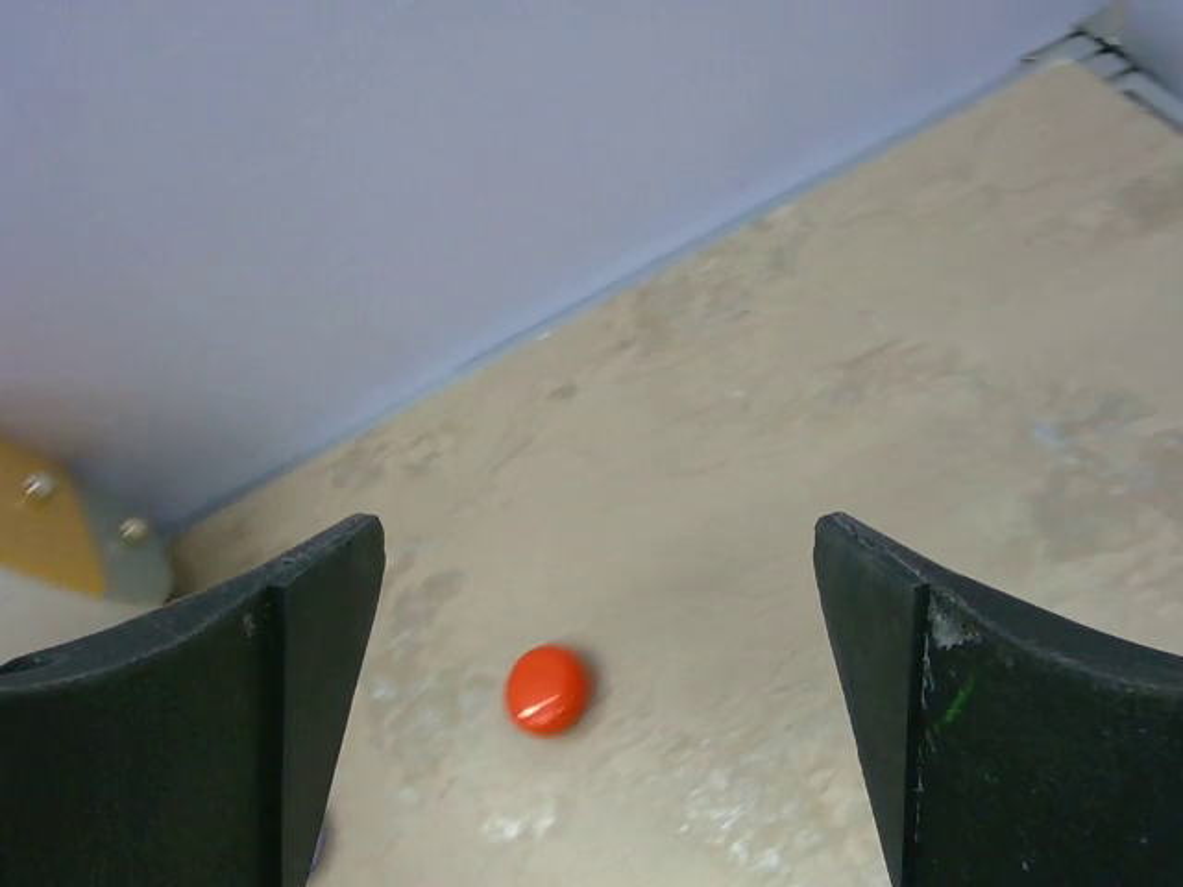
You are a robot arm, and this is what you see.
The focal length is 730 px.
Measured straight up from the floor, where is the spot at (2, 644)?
Its height is 126 millimetres.
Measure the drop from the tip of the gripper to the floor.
The drop is 242 millimetres.
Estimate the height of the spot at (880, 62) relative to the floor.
It's 47 millimetres up.
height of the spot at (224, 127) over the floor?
Its height is 237 millimetres.
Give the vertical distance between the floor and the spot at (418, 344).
It's 28 millimetres up.
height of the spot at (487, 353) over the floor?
Its height is 0 millimetres.
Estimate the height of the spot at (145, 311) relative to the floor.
It's 170 millimetres up.
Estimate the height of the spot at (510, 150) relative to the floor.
It's 127 millimetres up.
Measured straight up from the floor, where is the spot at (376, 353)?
Its height is 40 millimetres.
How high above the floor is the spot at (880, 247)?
Its height is 0 millimetres.
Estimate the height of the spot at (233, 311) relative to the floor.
Its height is 135 millimetres.
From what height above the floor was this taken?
The camera is at 360 millimetres.
